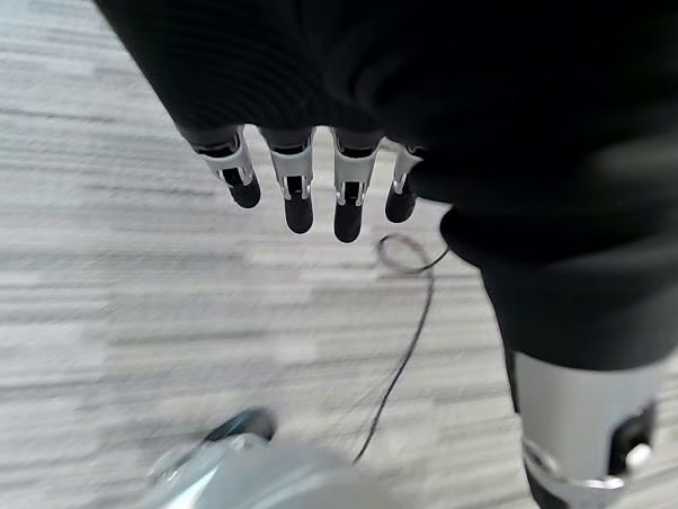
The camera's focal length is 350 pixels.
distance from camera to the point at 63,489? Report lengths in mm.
470
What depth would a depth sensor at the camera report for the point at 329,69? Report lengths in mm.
68
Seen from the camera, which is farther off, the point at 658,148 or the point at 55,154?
point at 55,154
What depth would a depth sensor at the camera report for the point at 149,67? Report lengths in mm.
79
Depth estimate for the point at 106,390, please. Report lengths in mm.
514
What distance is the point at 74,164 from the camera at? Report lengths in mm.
583
